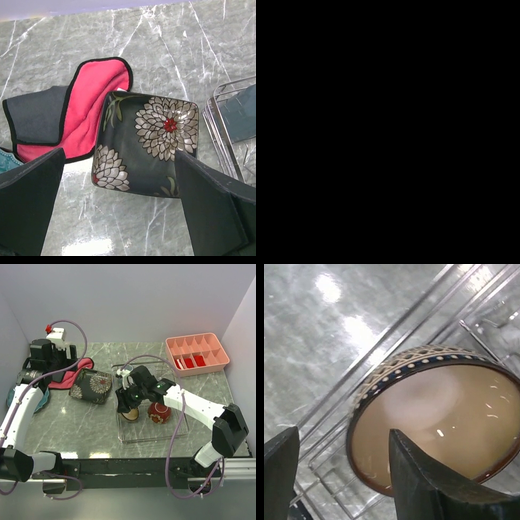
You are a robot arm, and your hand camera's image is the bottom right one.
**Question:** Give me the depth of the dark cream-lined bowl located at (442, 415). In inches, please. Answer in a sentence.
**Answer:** Its depth is about 8.1 in.

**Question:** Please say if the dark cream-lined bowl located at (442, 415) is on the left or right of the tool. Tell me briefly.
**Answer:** Going by the photo, right.

